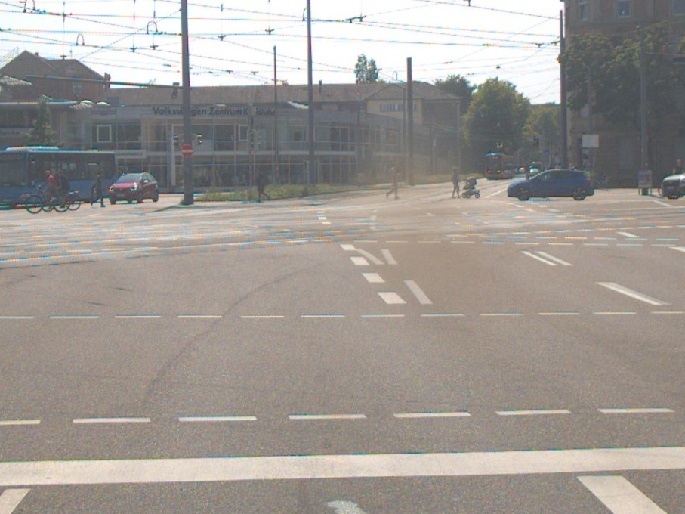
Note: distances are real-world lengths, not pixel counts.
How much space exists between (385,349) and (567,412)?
10.3 ft

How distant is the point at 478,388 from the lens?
9117 millimetres

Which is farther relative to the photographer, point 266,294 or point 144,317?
point 266,294

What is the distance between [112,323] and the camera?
42.4 ft

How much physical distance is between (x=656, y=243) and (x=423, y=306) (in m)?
12.6

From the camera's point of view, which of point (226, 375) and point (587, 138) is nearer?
point (226, 375)

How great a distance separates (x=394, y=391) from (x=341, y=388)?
500mm

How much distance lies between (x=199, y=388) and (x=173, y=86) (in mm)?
49803

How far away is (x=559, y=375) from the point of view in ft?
32.1

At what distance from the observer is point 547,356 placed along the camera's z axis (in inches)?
424

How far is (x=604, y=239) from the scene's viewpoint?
27.6 metres

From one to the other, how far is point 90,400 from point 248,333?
153 inches

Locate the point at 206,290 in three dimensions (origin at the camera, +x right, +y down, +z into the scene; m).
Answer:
(-1.87, 0.44, 16.73)

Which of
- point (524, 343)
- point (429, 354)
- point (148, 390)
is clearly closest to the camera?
point (148, 390)

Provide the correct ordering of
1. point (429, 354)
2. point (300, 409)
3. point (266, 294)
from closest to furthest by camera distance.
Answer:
point (300, 409), point (429, 354), point (266, 294)

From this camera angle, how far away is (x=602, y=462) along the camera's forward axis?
22.2 feet

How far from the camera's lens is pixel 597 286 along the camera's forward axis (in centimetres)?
1765

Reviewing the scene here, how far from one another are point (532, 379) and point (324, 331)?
10.7ft

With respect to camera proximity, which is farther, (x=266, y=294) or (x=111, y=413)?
(x=266, y=294)

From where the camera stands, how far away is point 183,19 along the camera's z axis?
57.2 meters

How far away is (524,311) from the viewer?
1450 centimetres

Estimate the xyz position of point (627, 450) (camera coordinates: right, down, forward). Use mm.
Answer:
(1612, 1038, 7091)

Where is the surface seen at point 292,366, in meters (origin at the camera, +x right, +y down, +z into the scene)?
(-0.41, 0.86, 10.14)
